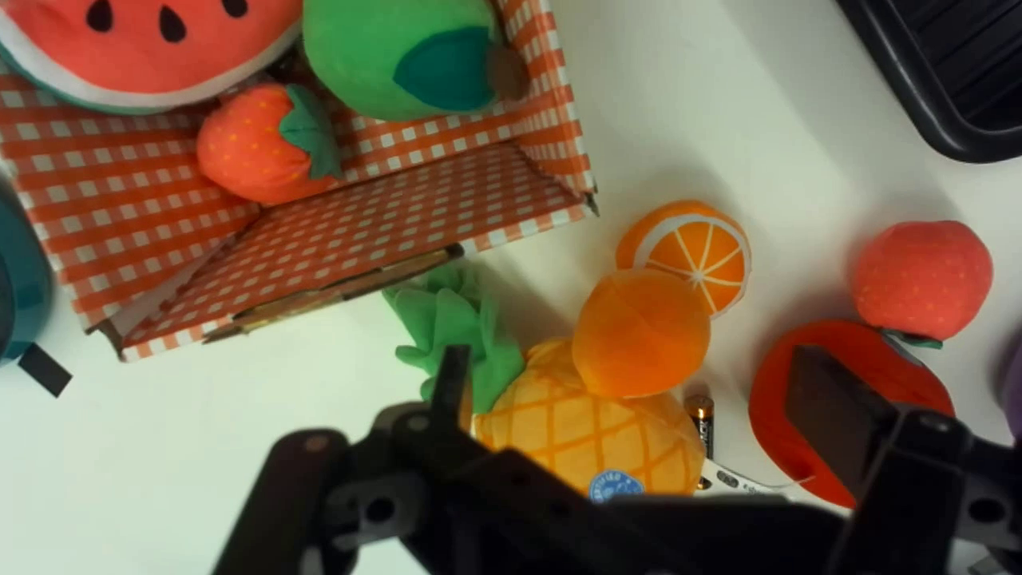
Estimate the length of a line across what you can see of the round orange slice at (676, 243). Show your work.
True size: about 5.2 cm
Edge pixels: (637, 223), (747, 280)
Size in pixels = sqrt((747 - 637)^2 + (280 - 223)^2) = 124 px
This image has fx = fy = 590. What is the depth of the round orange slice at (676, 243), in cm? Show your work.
Depth = focal length * true size / size in pixels = 590 * 5.2 / 124 = 24.7 cm
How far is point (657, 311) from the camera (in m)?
0.216
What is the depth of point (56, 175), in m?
0.200
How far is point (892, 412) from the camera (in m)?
0.126
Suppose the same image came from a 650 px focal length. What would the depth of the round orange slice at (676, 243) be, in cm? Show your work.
Depth = focal length * true size / size in pixels = 650 * 5.2 / 124 = 27.3 cm
